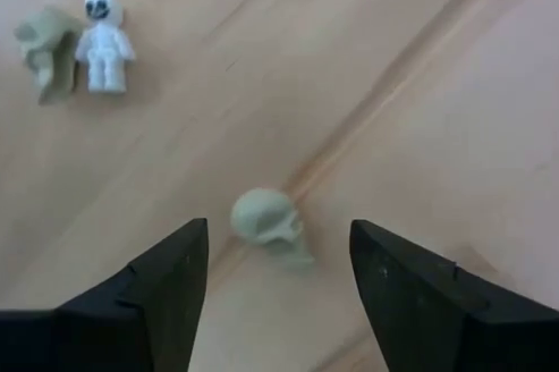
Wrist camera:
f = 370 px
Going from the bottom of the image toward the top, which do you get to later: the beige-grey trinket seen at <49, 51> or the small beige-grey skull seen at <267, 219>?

The beige-grey trinket.

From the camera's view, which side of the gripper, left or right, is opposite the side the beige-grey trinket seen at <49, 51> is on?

Right.

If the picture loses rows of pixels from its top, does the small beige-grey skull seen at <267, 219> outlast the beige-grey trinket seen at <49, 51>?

Yes.

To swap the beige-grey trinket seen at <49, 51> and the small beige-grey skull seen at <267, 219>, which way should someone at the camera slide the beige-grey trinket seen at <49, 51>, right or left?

Right.

